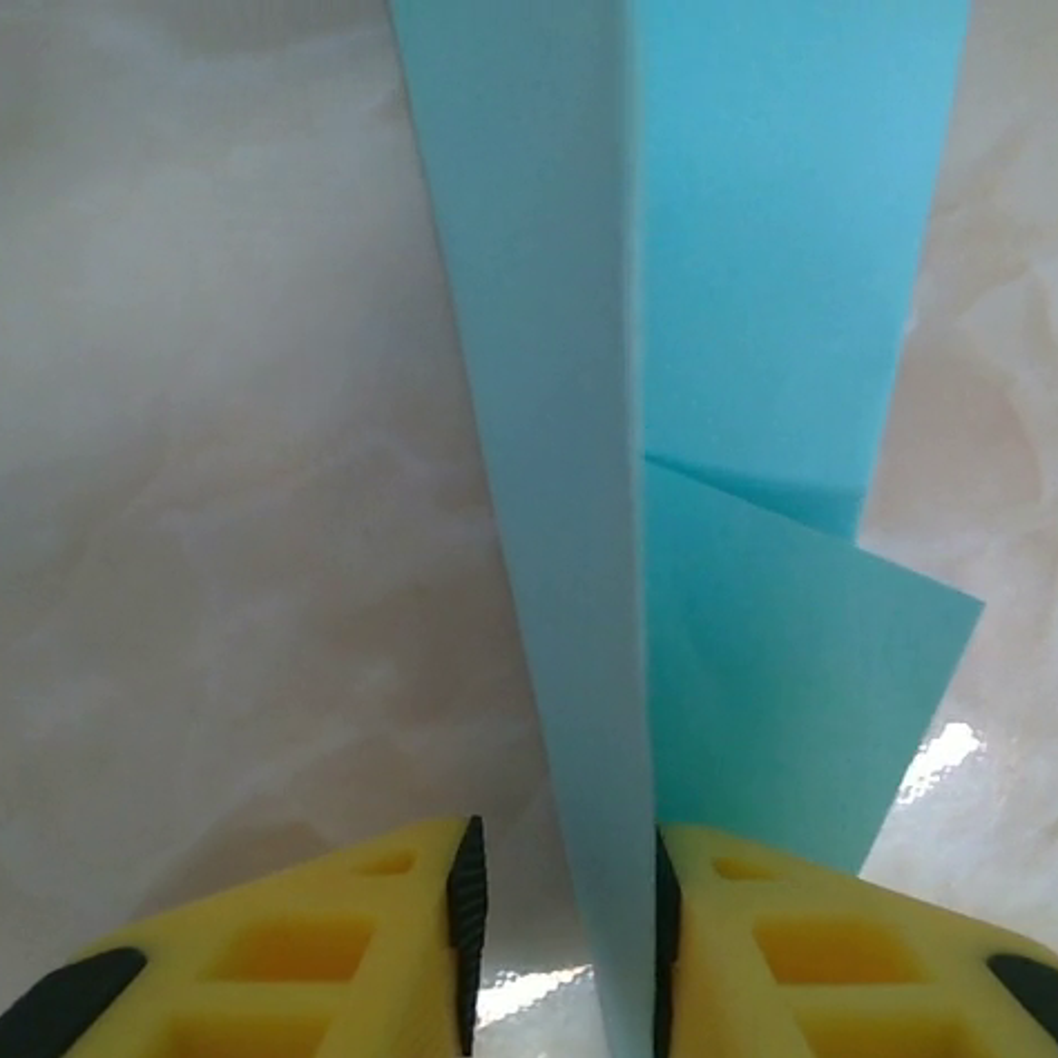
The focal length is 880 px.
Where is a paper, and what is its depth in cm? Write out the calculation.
Pixel: (804, 657)
Opposite edges: (647, 637), (916, 747)
Size in the image = √((916 − 647)² + (747 − 637)²) = 291 px
Real size ≈ 3.5 cm
Distance = focal length × real size ÷ size in the image = 880 × 3.5 ÷ 291 = 10.6 cm
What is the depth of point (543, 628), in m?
0.101
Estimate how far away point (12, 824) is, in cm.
9.4
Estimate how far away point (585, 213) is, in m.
0.096
